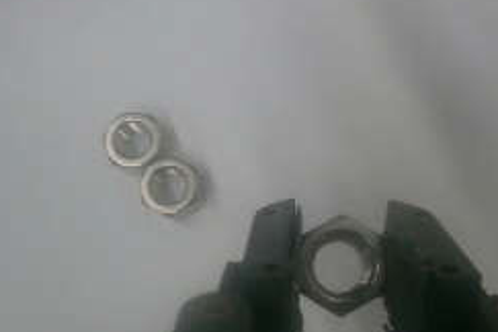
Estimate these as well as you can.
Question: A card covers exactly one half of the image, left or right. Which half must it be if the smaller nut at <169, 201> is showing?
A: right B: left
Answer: A

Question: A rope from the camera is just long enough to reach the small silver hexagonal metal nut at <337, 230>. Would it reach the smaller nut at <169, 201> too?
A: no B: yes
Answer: A

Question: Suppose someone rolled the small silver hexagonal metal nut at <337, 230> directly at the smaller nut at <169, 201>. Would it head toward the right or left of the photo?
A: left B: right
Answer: A

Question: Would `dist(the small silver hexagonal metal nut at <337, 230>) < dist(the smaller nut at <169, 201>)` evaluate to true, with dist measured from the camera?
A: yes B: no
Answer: A

